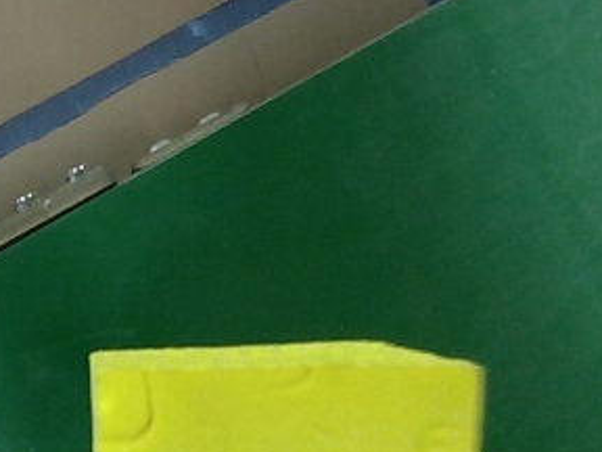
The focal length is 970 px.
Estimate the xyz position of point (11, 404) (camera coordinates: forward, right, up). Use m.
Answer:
(0.220, -0.068, -0.042)

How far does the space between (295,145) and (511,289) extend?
0.213ft

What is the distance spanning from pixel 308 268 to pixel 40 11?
0.134 meters

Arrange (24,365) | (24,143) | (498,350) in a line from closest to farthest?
1. (24,365)
2. (498,350)
3. (24,143)

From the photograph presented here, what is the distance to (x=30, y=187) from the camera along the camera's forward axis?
297 mm

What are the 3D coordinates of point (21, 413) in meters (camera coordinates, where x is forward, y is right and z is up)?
(0.221, -0.065, -0.044)

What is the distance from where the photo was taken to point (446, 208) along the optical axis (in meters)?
0.248

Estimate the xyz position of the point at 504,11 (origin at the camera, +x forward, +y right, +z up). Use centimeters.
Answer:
(25.8, 5.3, 5.6)

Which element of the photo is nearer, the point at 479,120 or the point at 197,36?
the point at 479,120

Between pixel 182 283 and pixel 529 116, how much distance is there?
0.326ft

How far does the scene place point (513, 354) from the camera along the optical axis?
24.4cm

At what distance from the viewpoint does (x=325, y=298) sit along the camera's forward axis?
9.38 inches

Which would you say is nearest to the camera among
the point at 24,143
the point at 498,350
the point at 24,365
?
the point at 24,365

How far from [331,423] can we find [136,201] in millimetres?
100

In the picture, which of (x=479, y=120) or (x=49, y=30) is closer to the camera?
(x=479, y=120)

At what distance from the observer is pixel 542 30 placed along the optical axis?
0.851 feet

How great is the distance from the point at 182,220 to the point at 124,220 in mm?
14

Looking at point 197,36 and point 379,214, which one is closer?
point 379,214

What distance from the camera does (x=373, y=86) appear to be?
249 millimetres

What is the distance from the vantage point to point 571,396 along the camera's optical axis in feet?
0.803

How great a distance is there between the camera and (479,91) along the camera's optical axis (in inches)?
10.00

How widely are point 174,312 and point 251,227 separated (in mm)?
28

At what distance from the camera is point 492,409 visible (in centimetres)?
24.1
